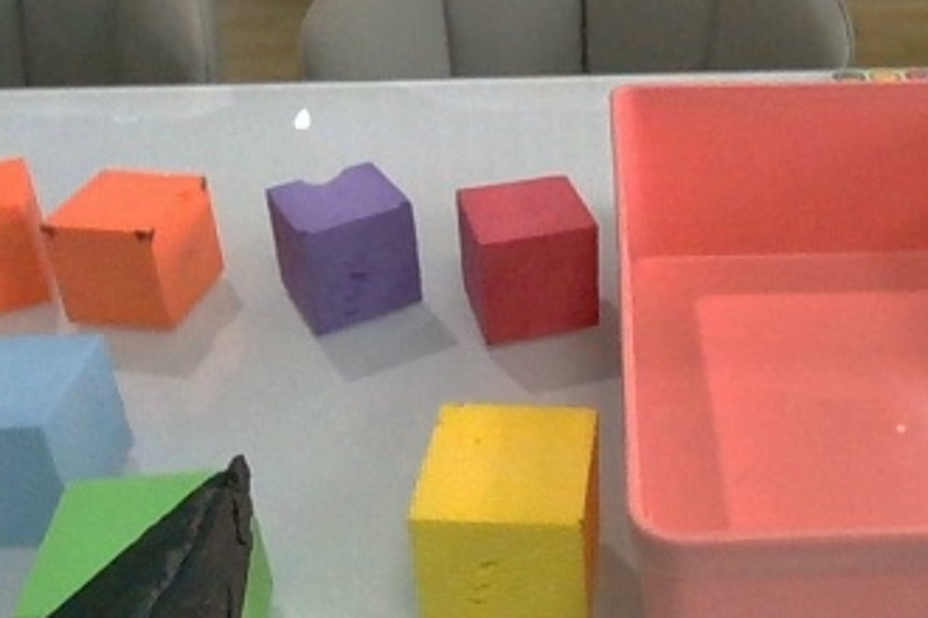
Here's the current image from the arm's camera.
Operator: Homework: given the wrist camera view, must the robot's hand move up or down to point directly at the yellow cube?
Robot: down
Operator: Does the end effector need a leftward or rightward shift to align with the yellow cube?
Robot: left
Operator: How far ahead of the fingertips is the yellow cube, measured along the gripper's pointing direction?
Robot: around 0.203 m
